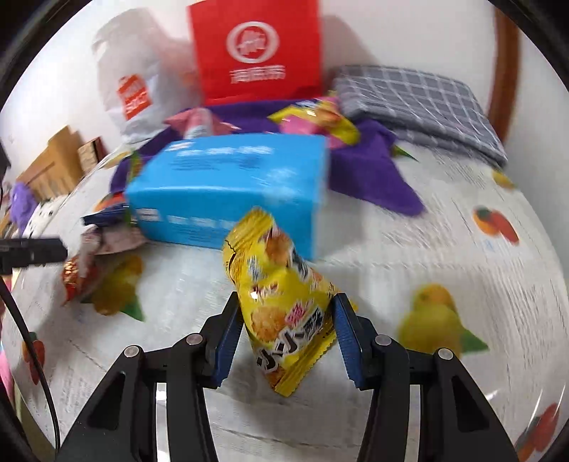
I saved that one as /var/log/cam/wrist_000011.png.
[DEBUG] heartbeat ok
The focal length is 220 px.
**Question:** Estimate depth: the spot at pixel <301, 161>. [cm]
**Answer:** 13.3

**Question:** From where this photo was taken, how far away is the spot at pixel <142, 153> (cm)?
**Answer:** 24.9

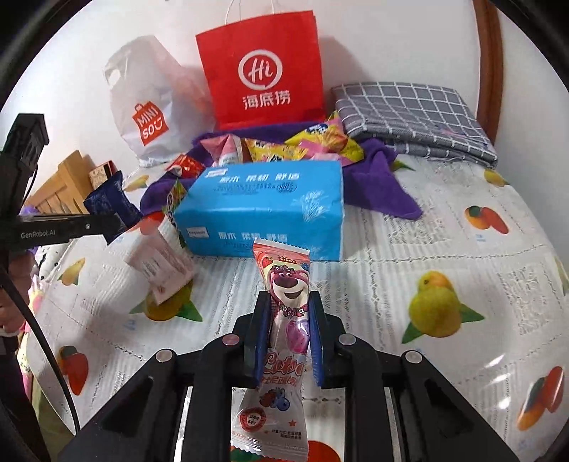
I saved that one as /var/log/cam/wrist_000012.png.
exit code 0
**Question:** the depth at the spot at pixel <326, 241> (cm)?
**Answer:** 17.8

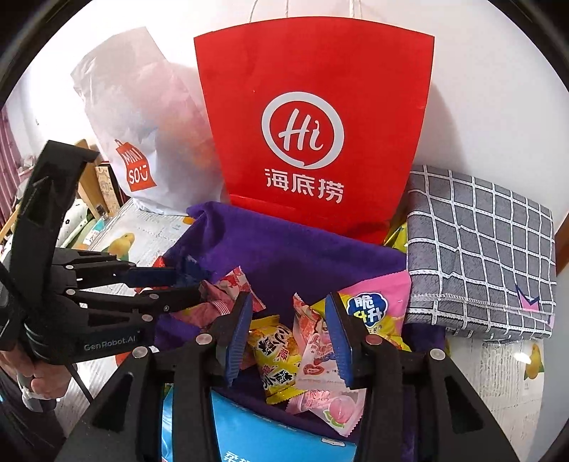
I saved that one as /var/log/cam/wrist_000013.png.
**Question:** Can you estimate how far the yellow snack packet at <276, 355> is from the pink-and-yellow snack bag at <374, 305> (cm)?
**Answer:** 9.7

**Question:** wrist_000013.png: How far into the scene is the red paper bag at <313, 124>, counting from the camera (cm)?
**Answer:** 18.3

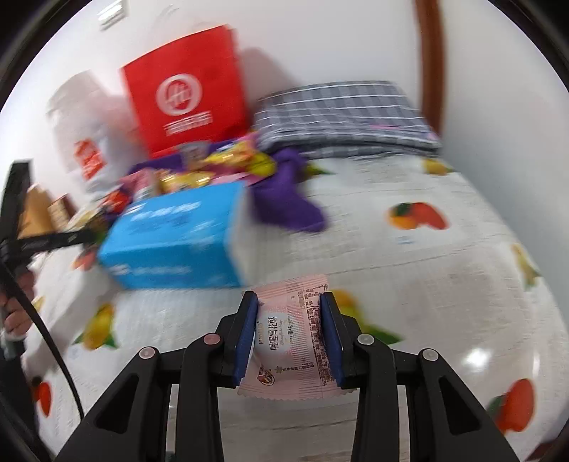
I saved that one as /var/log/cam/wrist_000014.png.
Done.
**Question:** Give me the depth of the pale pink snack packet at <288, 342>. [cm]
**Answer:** 9.9

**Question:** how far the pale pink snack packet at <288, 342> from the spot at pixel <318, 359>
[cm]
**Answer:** 1.7

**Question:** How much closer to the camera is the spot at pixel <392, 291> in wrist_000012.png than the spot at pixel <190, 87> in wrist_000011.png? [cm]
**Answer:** 16.8

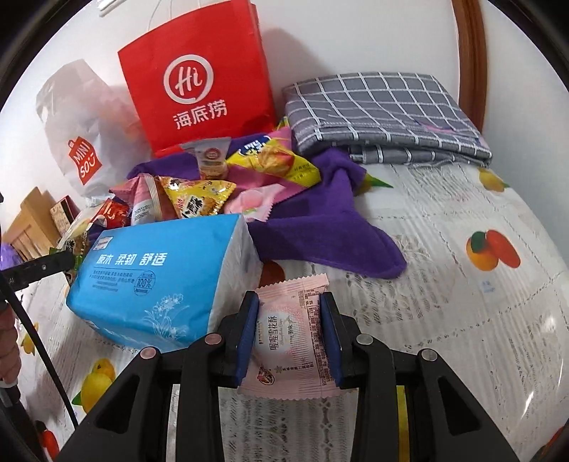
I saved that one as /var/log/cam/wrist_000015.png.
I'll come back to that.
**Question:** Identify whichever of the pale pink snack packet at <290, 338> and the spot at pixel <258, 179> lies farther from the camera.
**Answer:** spot at pixel <258, 179>

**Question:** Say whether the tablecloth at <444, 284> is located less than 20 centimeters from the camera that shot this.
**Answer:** Yes.

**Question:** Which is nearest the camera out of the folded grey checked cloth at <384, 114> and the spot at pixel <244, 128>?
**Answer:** folded grey checked cloth at <384, 114>

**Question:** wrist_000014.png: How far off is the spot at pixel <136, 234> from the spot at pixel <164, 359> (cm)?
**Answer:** 14.6

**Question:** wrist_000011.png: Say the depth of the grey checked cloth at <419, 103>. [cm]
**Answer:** 28.1

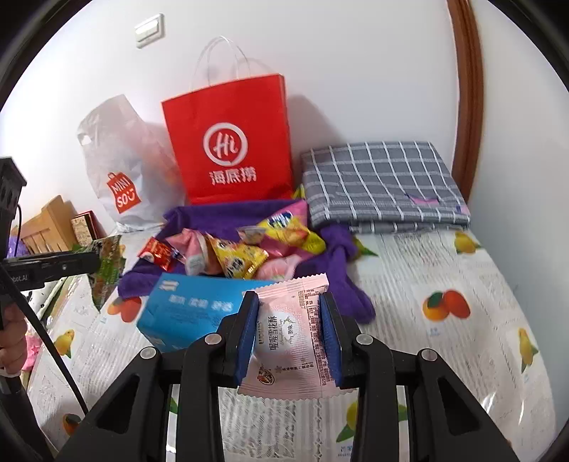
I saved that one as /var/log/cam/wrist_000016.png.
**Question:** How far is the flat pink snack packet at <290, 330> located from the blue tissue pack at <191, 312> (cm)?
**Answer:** 14.3

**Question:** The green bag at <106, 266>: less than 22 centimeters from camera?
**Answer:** No.

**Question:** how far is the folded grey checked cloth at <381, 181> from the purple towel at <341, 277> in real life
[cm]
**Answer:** 25.4

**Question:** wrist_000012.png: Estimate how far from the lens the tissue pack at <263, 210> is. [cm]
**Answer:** 16.8

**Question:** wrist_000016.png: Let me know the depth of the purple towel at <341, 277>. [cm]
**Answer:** 25.3

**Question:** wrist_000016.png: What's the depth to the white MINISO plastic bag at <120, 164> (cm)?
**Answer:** 33.0

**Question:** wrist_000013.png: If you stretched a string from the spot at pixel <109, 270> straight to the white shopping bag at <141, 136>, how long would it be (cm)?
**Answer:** 18.4

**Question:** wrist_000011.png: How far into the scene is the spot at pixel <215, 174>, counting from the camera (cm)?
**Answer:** 13.1

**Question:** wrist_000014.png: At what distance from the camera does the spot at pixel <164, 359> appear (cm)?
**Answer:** 6.6

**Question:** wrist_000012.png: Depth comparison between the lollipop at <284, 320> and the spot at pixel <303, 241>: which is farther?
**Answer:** spot at pixel <303, 241>

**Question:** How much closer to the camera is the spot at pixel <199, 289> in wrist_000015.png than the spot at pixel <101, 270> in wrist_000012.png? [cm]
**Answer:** 12.7

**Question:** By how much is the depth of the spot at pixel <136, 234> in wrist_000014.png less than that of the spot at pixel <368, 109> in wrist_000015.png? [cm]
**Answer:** 10.9

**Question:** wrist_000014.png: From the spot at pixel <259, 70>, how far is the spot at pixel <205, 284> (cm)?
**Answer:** 48.1

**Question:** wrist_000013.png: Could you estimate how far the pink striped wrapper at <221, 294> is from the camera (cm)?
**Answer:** 18.3

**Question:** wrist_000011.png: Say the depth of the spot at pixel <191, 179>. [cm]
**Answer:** 13.1

